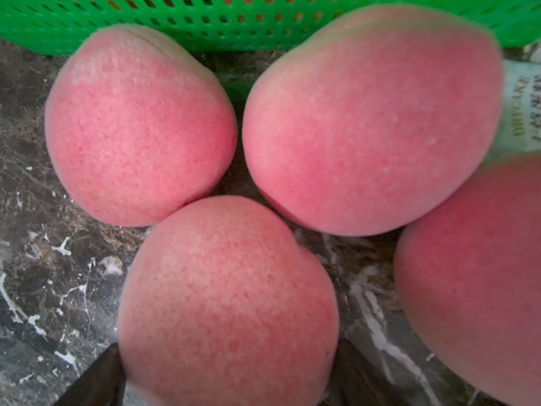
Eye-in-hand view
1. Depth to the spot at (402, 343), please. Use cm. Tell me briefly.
14.4 centimeters, roughly.
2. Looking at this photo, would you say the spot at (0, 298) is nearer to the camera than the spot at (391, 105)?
no
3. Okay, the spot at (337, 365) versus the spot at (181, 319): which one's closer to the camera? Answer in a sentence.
The spot at (181, 319) is in front.
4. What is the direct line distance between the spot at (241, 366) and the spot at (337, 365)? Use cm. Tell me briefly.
Looks like 3.7 centimeters.
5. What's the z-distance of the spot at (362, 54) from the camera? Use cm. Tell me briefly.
Roughly 7.0 centimeters.
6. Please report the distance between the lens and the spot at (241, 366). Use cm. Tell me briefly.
6.9 centimeters from the camera.
